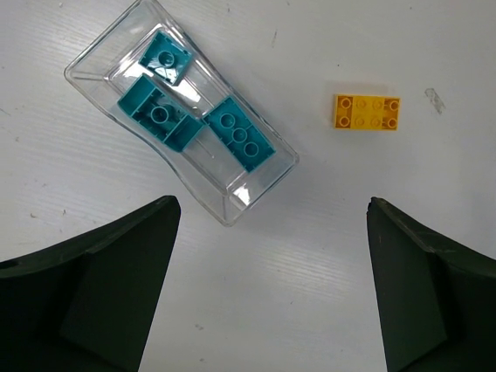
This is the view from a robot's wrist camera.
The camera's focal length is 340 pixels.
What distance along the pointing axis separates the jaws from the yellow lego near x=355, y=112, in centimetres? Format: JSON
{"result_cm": 15.7}

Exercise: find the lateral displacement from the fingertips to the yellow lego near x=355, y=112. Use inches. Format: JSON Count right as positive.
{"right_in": 2.9}

